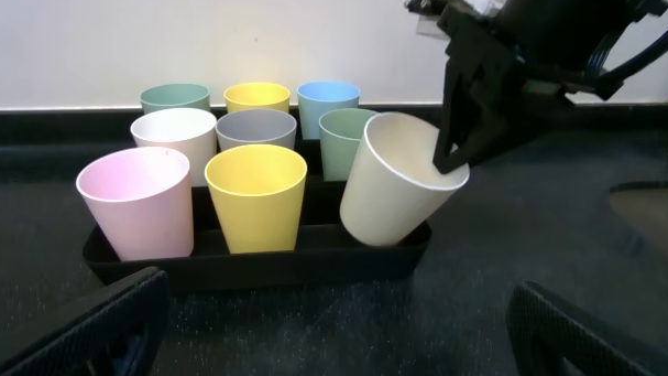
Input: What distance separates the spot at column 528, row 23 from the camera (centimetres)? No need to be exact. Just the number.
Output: 18
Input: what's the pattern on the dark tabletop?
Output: fine light speckles
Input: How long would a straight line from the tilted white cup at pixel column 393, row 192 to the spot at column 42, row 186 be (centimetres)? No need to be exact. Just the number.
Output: 39
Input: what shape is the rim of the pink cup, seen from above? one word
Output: round
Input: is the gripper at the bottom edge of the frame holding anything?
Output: No, its two black fingers are open with nothing between them.
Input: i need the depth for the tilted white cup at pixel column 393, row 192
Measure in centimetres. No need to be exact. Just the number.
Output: 23
